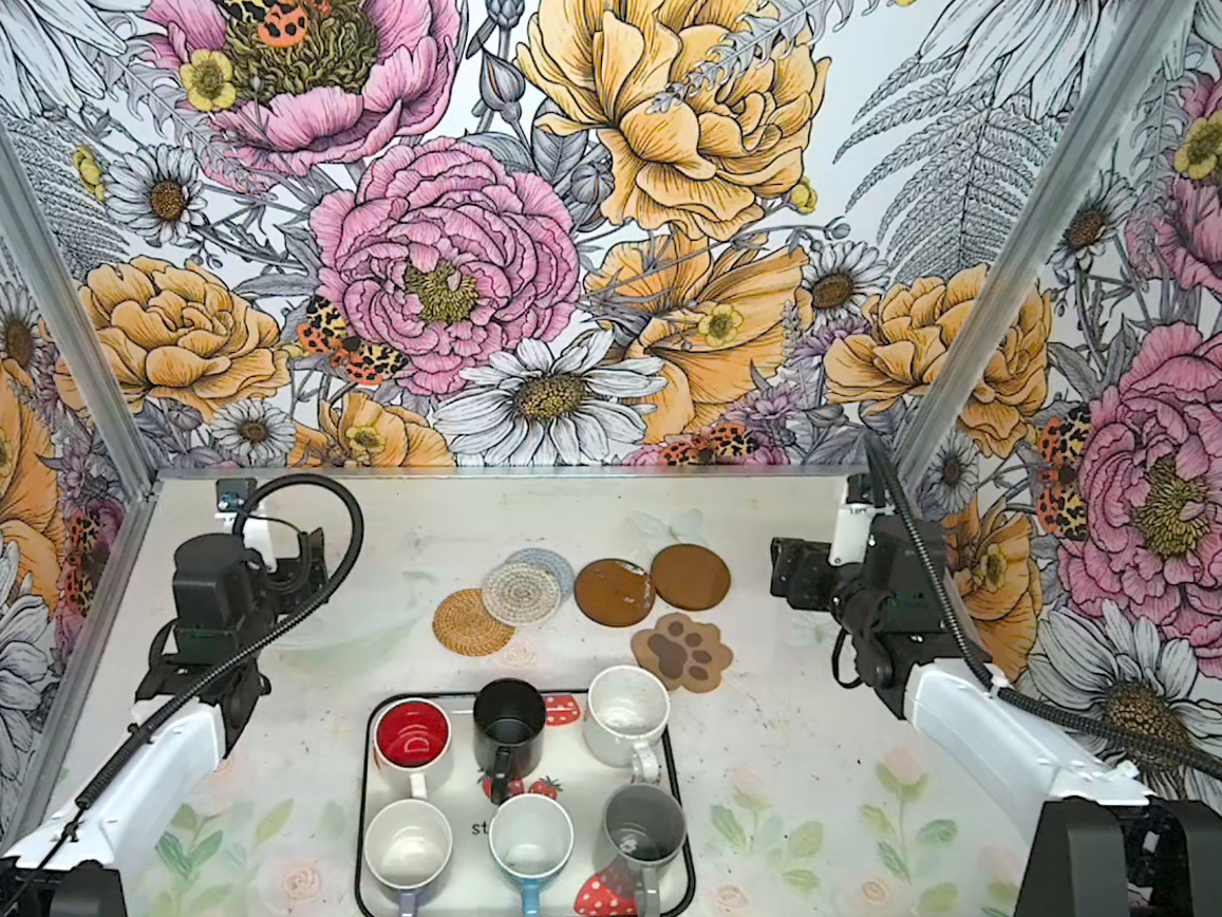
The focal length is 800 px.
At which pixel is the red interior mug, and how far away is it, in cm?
(413, 734), 93.2 cm
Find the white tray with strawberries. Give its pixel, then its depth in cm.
(434, 841), 85.4 cm
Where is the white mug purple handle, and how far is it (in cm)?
(409, 843), 86.0 cm
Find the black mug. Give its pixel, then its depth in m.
(509, 715), 0.921 m
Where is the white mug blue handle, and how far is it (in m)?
(531, 841), 0.858 m
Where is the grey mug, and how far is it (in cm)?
(644, 824), 85.2 cm
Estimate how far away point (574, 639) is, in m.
1.050
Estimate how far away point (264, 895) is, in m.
0.840
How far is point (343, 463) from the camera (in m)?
1.287
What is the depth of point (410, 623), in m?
1.066
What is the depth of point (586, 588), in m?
1.099
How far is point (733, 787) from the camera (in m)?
0.921
